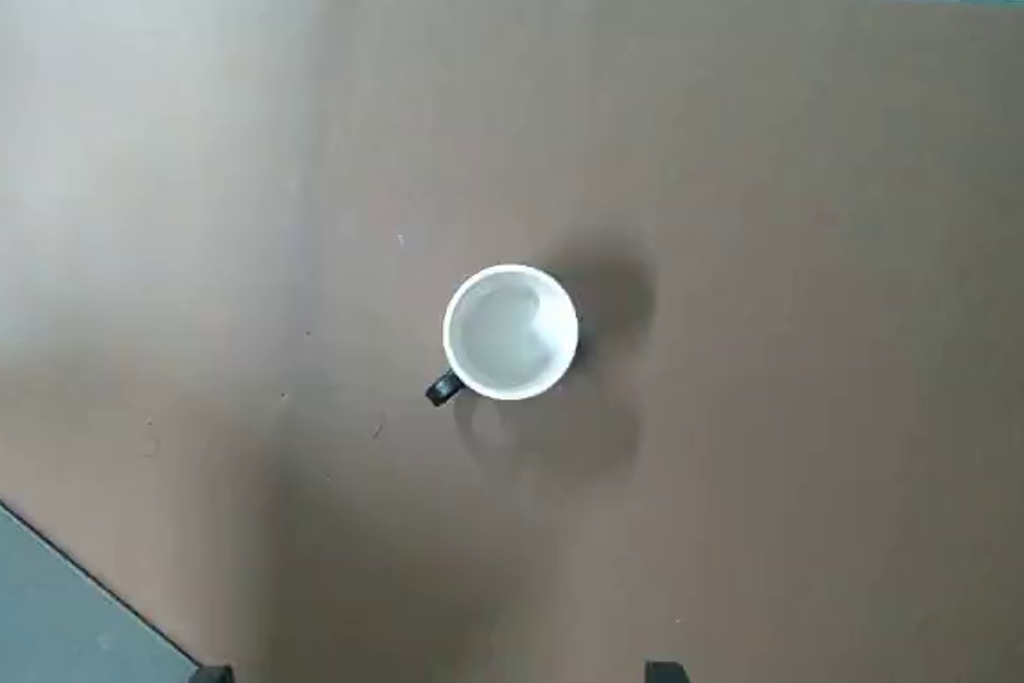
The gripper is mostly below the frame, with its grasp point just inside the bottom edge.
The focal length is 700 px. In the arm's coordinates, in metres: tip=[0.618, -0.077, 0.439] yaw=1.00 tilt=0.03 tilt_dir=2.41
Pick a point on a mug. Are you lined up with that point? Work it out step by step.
Mug: at (513, 330)
Spot straight below the gripper: (474, 448)
Error right in the image ≈ 0.033 m
Error up in the image ≈ 0.097 m
Image right, in the arm's axes = (cos(yaw), sin(yaw)) = (cos(1.00), sin(1.00)) = (0.540, 0.841)
Image up, in the arm's axes = (-sin(yaw), cos(yaw)) = (-0.841, 0.540)
Move = error right * image right + error up * image up = 0.033 * (0.540, 0.841) + 0.097 * (-0.841, 0.540) = (-0.064, 0.080) m
Target = tip + move = (0.618, -0.077) + (-0.064, 0.080) = (0.554, 0.003) m
Distance to move = sqrt((-0.064)^2 + 0.080^2) = 0.102 m
Lined up (within 0.02 m)? 0.102 >= 0.02, so no
